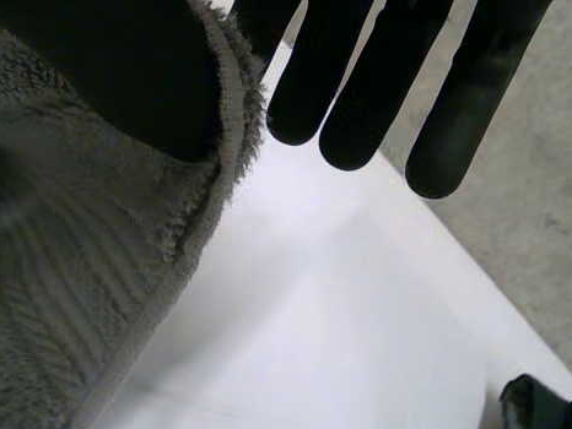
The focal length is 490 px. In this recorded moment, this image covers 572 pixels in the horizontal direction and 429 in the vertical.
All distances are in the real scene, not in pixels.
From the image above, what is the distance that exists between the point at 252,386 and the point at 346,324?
11.2 cm

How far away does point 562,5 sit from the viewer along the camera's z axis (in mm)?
521

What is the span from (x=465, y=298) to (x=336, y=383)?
285 millimetres

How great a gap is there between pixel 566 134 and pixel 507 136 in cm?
6.4

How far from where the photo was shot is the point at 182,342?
25.3cm

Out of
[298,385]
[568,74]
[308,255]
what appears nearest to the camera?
[298,385]

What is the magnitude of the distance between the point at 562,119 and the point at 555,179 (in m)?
0.073

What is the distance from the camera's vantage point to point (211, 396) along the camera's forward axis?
24.7 centimetres

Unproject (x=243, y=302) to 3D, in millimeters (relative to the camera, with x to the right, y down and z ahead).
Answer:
(-26, 53, 301)

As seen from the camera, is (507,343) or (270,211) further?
(507,343)

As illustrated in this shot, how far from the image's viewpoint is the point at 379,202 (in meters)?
0.545

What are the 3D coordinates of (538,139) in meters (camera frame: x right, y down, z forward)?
(0.303, -0.091, 0.574)

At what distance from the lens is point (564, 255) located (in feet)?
1.969

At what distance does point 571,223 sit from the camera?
58.6 cm

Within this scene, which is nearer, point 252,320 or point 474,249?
point 252,320

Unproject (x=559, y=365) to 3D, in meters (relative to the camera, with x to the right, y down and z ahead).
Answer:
(0.346, 0.192, 0.622)

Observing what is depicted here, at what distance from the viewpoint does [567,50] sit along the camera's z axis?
53.2 centimetres

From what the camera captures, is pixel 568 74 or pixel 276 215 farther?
pixel 568 74

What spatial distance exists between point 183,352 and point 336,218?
23.2cm

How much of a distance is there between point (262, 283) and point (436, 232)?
0.355 m

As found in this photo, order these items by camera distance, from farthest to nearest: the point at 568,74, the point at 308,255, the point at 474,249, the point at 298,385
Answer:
1. the point at 474,249
2. the point at 568,74
3. the point at 308,255
4. the point at 298,385

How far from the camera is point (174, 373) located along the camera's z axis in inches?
9.47

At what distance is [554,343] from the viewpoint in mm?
638
